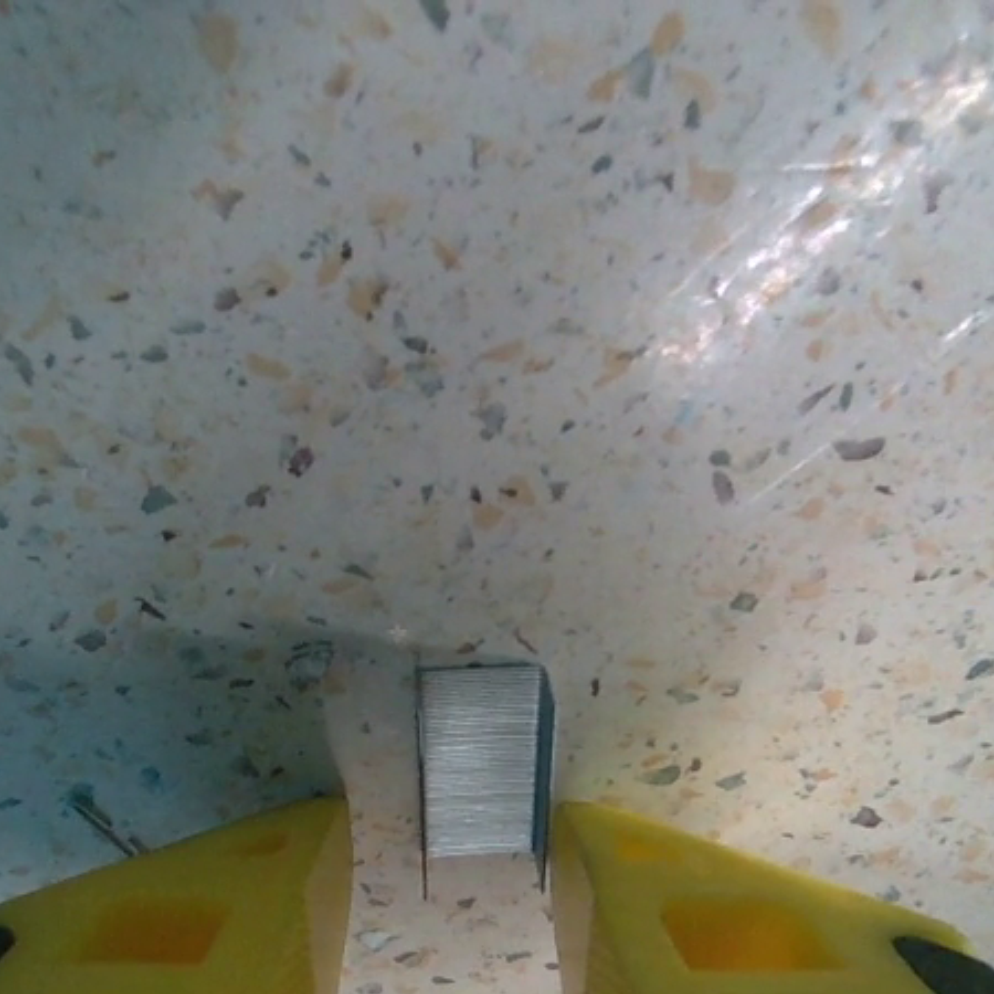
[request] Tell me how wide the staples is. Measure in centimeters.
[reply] ~1.3 centimetres
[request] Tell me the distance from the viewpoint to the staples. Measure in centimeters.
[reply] ~8.8 centimetres
